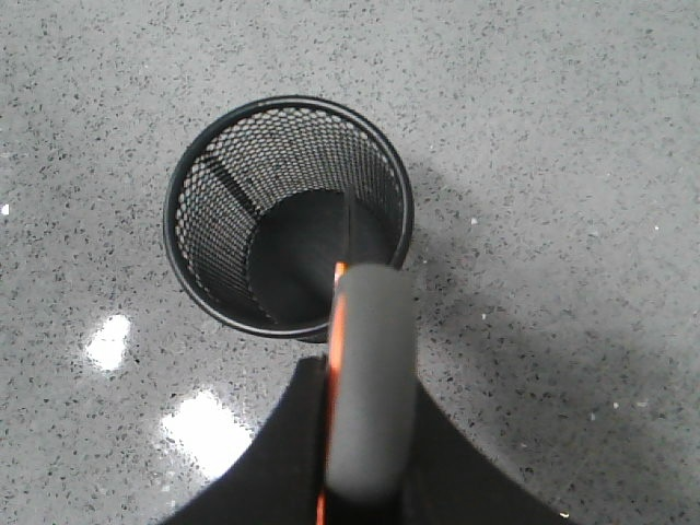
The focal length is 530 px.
Is point column 683, row 310 more distant from the camera than 20 cm? -> yes
which is nearer, point column 677, row 444 or point column 362, row 49 -> point column 677, row 444
Depth estimate for point column 610, row 277, please. -> 27.4 cm
Relative to the camera, is point column 376, row 18 farther off than point column 538, row 417? -> yes
Quick one: depth of point column 196, row 373? -> 27.3 cm
